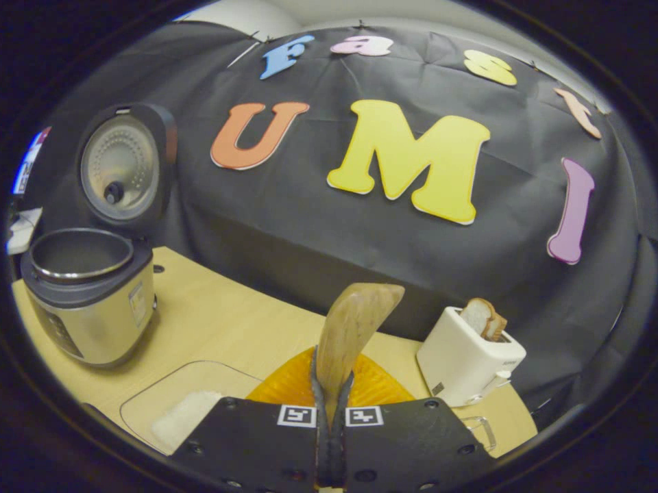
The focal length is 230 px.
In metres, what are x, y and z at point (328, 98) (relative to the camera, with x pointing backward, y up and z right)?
(-0.512, 0.505, -0.004)

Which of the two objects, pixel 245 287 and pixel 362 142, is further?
pixel 245 287

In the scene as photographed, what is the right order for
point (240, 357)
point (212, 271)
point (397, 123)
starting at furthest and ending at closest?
point (212, 271), point (397, 123), point (240, 357)

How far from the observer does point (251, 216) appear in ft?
1.91

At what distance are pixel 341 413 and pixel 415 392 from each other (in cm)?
36.9

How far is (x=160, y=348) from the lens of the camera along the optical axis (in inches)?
9.53

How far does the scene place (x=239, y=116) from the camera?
0.60 metres

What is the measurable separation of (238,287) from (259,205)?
0.27m

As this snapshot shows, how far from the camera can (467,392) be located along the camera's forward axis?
222 millimetres

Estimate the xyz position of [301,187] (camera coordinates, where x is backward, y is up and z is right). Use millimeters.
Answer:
(-541, 171, -71)

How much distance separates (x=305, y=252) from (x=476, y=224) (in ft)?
1.39

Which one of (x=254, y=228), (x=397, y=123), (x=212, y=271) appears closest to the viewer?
(x=397, y=123)

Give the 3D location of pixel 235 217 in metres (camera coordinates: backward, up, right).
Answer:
(-0.596, 0.098, -0.274)

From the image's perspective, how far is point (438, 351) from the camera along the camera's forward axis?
0.35m

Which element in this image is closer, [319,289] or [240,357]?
[240,357]

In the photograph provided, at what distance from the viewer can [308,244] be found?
0.55 metres

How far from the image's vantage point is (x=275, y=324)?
0.46 m

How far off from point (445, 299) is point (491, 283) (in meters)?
0.13

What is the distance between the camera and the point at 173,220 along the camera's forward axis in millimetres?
712

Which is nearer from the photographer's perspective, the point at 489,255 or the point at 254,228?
the point at 489,255

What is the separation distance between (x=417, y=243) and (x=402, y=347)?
0.29 meters

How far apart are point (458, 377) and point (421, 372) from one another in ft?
0.46

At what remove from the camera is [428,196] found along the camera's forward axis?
1.468ft
